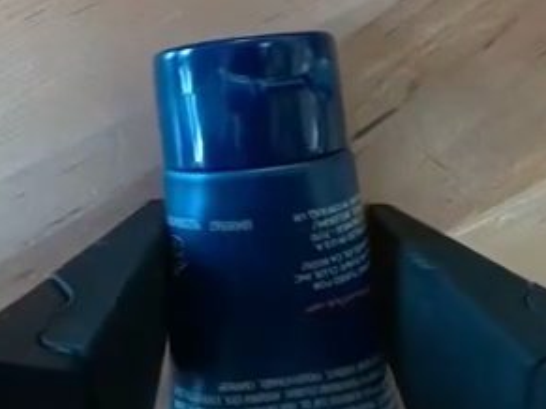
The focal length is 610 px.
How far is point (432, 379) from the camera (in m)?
0.076
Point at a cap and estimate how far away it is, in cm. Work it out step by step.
Position in the image: (248, 89)
Opposite edges: (158, 112), (340, 92)
Apparent size = sqrt((340 - 158)**2 + (112 - 92)**2) = 183 px
Actual size ~ 2.8 cm
Distance = focal length * actual size / apparent size = 610 * 2.8 / 183 = 9.3 cm
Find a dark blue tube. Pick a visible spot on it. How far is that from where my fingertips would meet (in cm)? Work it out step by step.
Where the fingertips would meet: at (265, 236), depth ~ 11.0 cm
Dark blue tube: at (286, 398), depth ~ 8.5 cm
Forward = object depth - fingertip depth = 8.5 - 11.0 = -2.5 cm
Right of the fingertips ~ 0.1 cm
Down from the fingertips ~ 1.9 cm
Total distance = sqrt(forward**2 + right**2 + down**2) = sqrt((-2.5)**2 + 0.1**2 + 1.9**2) = 3.1 cm
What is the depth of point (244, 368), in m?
0.086
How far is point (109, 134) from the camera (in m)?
0.111
